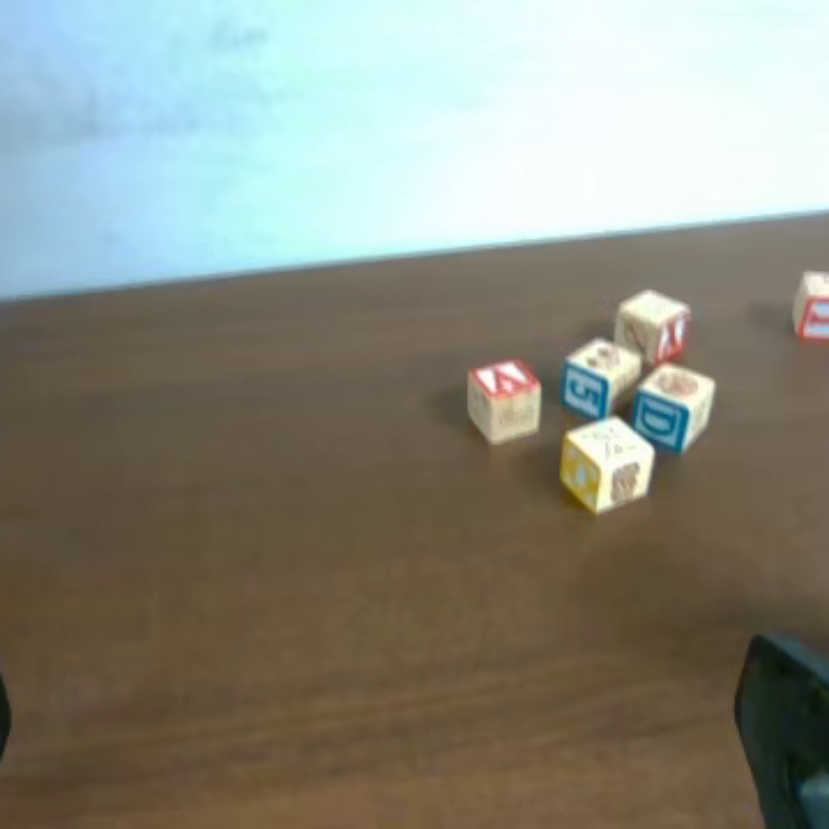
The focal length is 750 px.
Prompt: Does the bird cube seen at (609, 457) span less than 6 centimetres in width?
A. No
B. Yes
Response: B

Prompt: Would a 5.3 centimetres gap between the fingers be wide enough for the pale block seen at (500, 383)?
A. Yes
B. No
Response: A

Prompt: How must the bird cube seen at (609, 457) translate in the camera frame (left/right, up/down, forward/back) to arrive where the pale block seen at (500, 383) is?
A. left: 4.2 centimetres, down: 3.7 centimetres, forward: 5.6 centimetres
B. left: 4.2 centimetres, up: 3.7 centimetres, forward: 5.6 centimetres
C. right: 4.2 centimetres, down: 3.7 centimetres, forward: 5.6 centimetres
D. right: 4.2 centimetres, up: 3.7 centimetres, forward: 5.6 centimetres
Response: B

